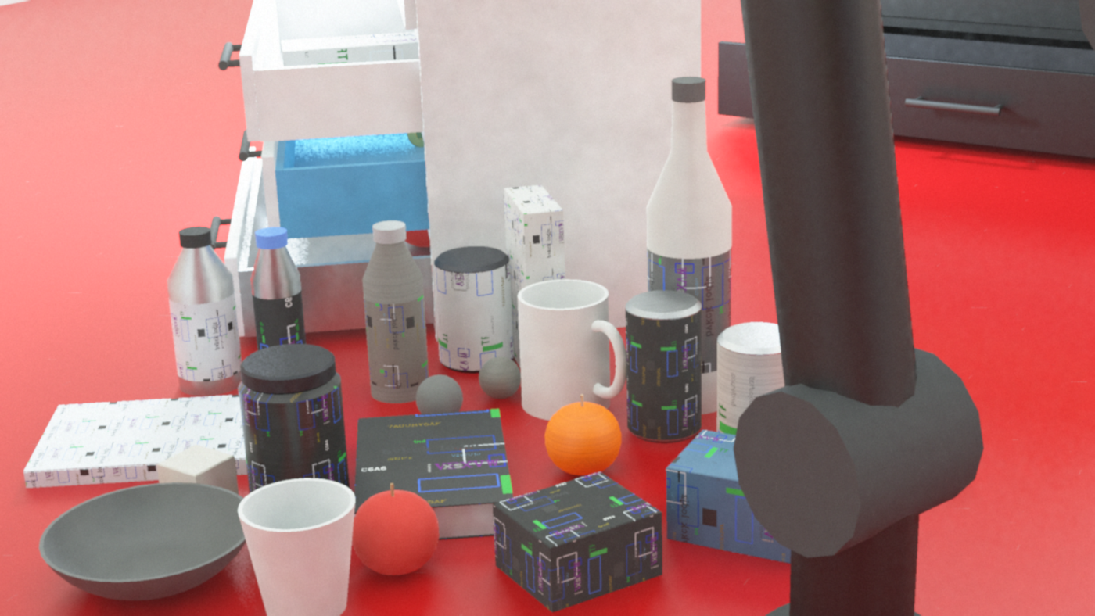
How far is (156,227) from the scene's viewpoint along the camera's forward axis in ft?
6.83

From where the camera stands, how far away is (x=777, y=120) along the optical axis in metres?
0.91

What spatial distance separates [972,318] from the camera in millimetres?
1673

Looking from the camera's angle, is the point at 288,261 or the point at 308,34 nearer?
the point at 288,261

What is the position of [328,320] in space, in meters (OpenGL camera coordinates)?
(-0.226, -0.013, -1.660)

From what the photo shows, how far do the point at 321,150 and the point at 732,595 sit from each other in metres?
0.98

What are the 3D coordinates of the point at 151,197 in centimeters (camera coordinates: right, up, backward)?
(-54.7, 15.3, -221.9)

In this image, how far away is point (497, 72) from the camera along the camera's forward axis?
157.5 cm

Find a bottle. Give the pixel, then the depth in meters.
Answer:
(692, 227), 1.402 meters

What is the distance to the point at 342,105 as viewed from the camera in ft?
5.21

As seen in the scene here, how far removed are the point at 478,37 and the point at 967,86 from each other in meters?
0.96

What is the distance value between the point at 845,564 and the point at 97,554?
588 millimetres

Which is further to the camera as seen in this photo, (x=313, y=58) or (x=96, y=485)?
(x=313, y=58)

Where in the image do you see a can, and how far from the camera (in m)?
[663,366], 1.378 m

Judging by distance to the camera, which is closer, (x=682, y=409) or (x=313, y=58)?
(x=682, y=409)

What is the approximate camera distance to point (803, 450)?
0.94m

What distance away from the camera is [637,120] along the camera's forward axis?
1610mm

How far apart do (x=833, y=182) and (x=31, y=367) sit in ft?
3.29

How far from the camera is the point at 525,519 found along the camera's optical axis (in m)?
1.17
